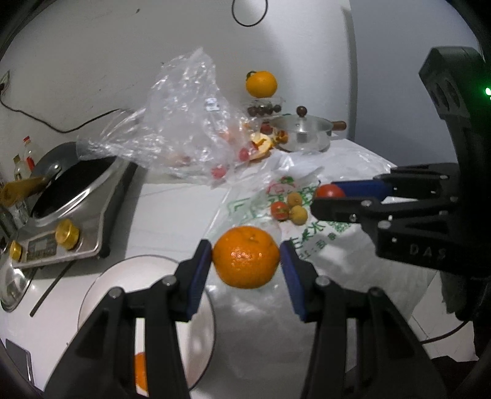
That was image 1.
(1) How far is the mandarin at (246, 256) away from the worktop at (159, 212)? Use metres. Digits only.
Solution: 0.26
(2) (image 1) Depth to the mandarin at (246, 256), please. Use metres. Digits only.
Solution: 0.11
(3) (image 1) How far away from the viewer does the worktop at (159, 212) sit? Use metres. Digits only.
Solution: 0.32
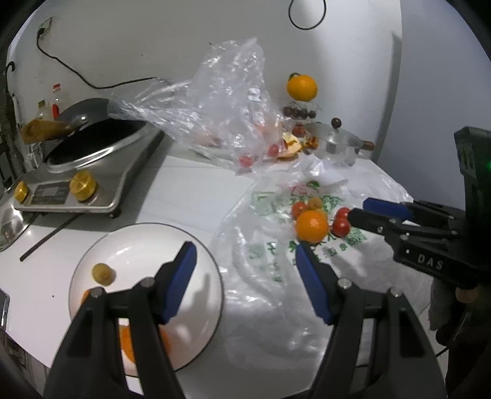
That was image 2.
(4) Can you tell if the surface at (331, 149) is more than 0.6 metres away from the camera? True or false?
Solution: false
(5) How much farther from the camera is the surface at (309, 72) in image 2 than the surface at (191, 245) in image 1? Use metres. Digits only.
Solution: 0.30
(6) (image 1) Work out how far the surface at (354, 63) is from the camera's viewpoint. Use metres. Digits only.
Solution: 0.64
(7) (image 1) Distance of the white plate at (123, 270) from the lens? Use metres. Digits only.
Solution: 0.19
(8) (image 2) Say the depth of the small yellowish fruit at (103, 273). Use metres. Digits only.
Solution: 0.15
